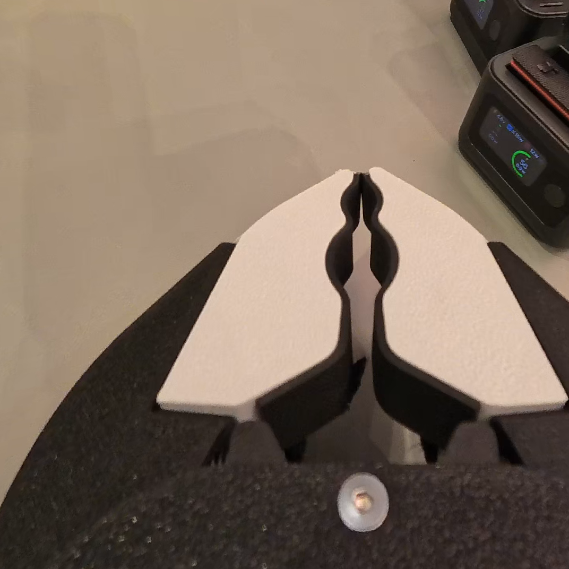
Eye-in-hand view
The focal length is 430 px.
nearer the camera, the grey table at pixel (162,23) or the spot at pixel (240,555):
The spot at pixel (240,555).
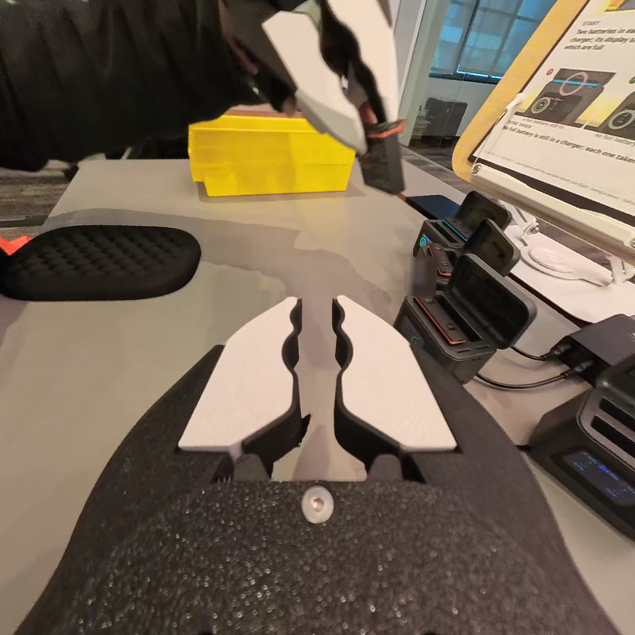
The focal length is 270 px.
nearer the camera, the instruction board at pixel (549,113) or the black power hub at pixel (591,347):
The black power hub.
